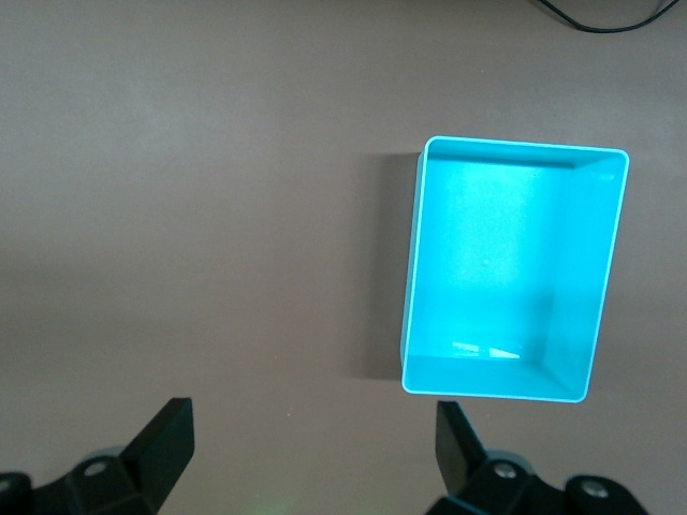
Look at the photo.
Estimate depth: point (602,38).
A. 55.7 cm
B. 39.4 cm
=> A
depth from camera for point (602,187)
A. 435.5 cm
B. 52.8 cm
C. 106.7 cm
D. 215.6 cm
=> B
Find the distance between point (263,128) and the camera.
A. 28.9 cm
B. 115.6 cm
C. 231.2 cm
D. 57.8 cm
=> D
From this vantage point, how far off is point (393,129)?
A. 57.8 cm
B. 26.6 cm
C. 12.3 cm
D. 5.6 cm
=> A
